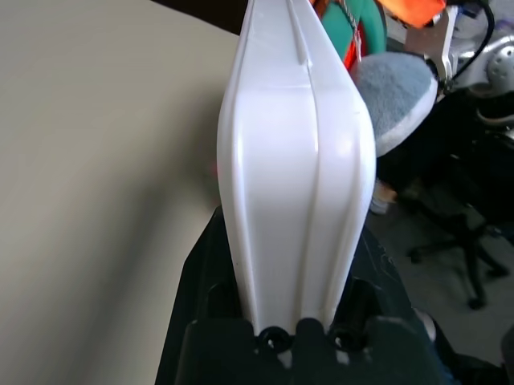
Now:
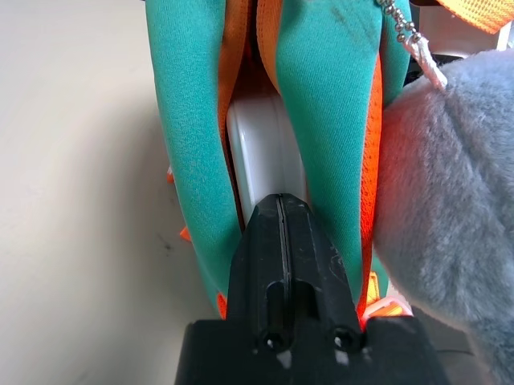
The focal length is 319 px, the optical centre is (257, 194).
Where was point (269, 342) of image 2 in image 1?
on the gripper
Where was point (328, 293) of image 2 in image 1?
on the gripper
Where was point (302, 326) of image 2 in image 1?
on the gripper
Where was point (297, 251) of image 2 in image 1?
on the gripper
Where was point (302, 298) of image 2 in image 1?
on the gripper
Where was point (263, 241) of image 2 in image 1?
on the gripper
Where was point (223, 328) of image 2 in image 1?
on the gripper
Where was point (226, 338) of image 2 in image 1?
on the gripper
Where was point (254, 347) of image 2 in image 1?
on the gripper
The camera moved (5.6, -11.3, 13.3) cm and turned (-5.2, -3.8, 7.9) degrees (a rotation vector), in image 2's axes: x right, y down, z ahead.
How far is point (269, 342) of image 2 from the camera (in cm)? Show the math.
Match in image 1: it moves with the camera, so can't triangulate
Depth ≈ 6.1 cm
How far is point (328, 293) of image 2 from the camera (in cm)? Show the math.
Match in image 1: it moves with the camera, so can't triangulate
Depth ≈ 7.2 cm
